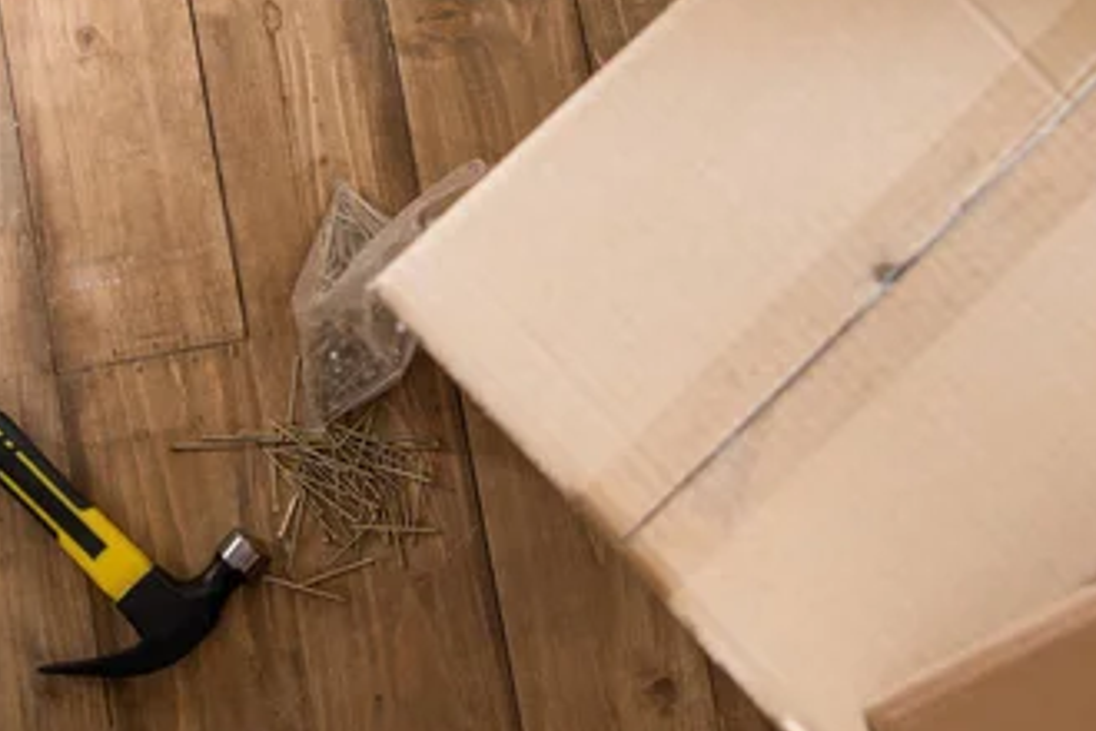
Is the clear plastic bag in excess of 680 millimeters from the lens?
Yes

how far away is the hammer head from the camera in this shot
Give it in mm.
Approx. 981 millimeters

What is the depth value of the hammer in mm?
Approx. 985 millimeters

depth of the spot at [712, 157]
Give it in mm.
Approx. 749 millimeters

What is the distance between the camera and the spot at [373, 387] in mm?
Approx. 1005 millimeters

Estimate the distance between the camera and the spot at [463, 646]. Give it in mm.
Approx. 1009 millimeters

